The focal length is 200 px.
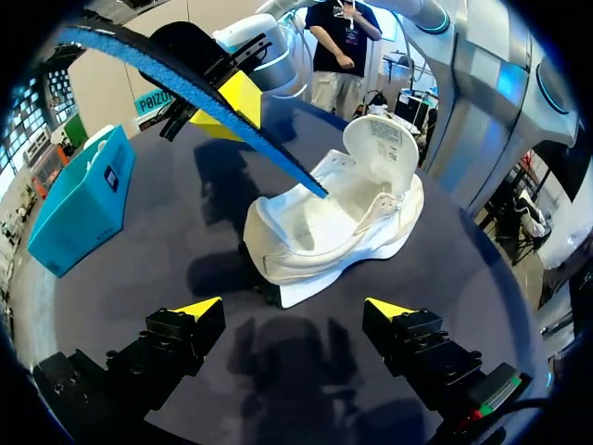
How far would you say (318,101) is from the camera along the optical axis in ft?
3.91

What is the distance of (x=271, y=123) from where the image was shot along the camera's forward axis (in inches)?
19.75

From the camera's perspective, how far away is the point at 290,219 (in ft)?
0.68

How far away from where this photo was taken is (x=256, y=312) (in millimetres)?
210

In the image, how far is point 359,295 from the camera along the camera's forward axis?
22.0 cm

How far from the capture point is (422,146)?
1.82 meters

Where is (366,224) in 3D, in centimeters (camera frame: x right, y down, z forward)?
(6.3, -0.2, 16.5)

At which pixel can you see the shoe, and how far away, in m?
(343,213), 0.252 m

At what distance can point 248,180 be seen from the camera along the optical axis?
13.78 inches

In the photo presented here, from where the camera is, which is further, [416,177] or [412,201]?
[416,177]

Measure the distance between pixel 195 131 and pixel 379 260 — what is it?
0.62 m

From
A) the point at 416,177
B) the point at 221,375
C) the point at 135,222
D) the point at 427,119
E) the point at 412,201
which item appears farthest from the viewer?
the point at 427,119

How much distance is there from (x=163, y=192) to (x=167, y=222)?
9.6 centimetres

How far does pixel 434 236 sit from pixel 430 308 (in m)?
0.12

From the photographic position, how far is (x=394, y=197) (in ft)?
0.56

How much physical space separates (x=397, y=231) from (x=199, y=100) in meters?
0.24

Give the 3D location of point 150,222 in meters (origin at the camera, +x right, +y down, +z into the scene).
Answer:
(-0.269, -0.008, 0.294)

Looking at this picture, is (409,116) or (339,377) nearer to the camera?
(339,377)
